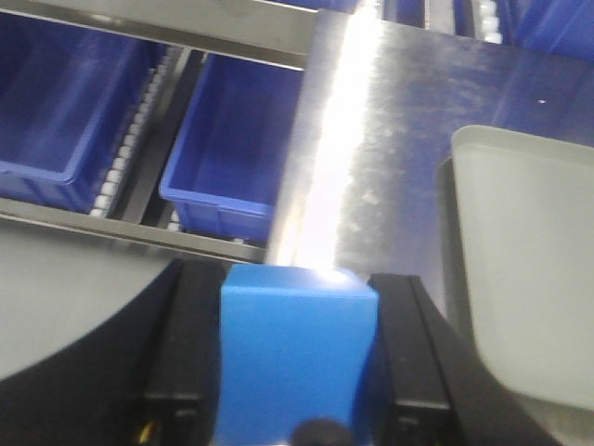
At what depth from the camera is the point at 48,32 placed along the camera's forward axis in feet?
4.017

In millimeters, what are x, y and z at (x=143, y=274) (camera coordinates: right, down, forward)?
(-376, 191, 1202)

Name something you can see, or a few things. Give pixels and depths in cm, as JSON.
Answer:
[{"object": "brushed-steel shelf", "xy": [140, 232], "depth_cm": 103.6}, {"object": "flat steel-topped table", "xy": [408, 111], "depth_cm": 45.1}, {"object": "small mid-blue cube", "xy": [296, 361], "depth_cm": 9.8}]

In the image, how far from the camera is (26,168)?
867mm

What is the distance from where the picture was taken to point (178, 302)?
0.318ft

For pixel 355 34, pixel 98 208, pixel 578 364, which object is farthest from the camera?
pixel 98 208

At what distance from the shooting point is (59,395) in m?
0.063

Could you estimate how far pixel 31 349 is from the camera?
3.481ft

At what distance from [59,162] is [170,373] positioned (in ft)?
3.697

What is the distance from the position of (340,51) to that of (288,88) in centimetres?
72.8

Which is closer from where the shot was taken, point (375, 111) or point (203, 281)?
point (203, 281)

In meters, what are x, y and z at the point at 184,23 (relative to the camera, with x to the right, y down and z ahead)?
(-0.138, -0.238, 0.618)

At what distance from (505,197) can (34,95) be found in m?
1.185

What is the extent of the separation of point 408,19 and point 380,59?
0.152 metres

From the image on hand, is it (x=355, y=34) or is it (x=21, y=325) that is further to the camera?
(x=21, y=325)

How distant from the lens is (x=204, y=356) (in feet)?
0.269

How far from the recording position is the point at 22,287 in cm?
114.8

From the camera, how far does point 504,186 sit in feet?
1.287
